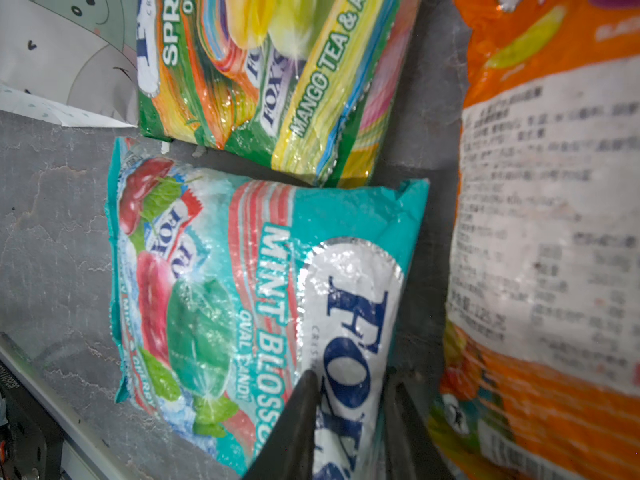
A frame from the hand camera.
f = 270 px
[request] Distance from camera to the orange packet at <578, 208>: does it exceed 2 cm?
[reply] Yes.
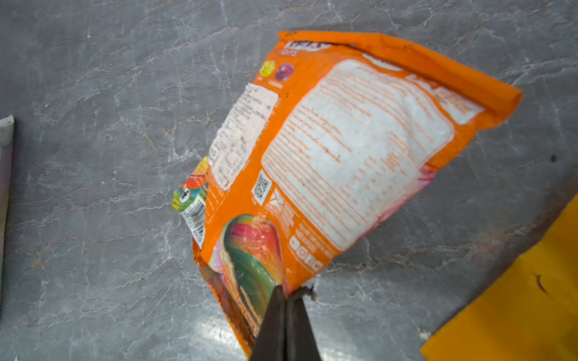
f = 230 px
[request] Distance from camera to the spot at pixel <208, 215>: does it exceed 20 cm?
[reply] No.
